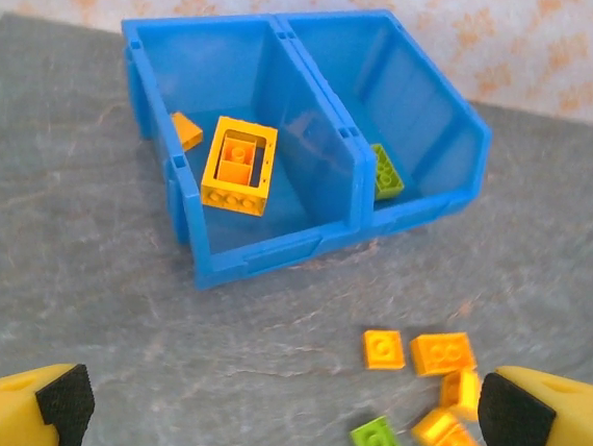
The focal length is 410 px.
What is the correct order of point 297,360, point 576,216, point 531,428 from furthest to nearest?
point 576,216 > point 297,360 > point 531,428

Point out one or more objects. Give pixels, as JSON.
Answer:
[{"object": "small orange brick", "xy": [184, 131]}]

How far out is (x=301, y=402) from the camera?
333 mm

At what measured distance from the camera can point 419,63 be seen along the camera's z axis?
18.03 inches

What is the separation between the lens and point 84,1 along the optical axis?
0.509 meters

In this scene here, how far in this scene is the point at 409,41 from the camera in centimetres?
46.6

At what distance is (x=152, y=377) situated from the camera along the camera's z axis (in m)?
0.315

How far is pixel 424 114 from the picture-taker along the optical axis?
0.467 metres

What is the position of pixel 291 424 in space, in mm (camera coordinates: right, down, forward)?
(-4, 161, 322)

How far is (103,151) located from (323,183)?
231 mm

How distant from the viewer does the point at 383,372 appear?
36.4cm

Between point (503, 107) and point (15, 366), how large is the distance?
2.285ft

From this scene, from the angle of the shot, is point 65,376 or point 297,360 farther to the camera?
point 297,360

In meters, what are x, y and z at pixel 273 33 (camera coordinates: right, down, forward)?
(-0.024, -0.190, 0.414)

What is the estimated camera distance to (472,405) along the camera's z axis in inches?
13.22

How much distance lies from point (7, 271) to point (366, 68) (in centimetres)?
45.3

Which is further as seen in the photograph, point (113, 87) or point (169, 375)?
point (113, 87)

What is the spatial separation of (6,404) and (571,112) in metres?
0.799
